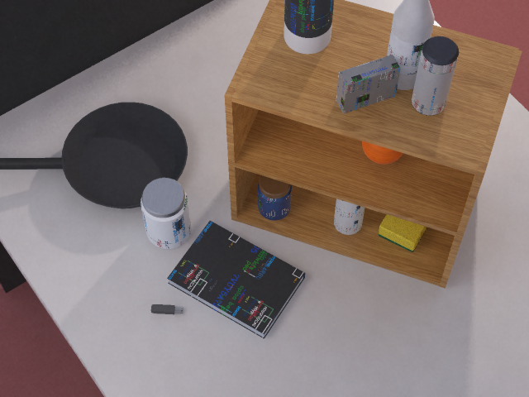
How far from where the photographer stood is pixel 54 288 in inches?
74.84

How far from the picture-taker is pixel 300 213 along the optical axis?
1966 mm

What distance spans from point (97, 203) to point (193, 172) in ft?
0.656

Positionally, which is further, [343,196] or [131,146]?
[131,146]

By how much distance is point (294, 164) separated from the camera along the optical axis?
70.63 inches

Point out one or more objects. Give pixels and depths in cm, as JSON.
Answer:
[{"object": "plug", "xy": [166, 309], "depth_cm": 186.6}, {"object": "box", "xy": [367, 83], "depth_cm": 156.8}]

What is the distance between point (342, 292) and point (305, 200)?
197 millimetres

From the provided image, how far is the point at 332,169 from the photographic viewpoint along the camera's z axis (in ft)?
5.870

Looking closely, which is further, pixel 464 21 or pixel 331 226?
pixel 464 21

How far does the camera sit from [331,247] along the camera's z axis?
6.330ft

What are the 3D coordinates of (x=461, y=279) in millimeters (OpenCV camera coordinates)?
(360, 149, 1909)

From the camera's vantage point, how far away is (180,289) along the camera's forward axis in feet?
6.228

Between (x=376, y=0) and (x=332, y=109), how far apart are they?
0.704 metres

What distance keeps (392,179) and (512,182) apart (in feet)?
1.150

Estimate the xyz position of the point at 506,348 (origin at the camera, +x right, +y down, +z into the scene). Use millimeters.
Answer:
(425, 264, 1842)

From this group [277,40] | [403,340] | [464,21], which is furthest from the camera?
[464,21]

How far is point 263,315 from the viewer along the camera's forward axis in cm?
185.1

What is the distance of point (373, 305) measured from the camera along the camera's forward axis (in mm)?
1884
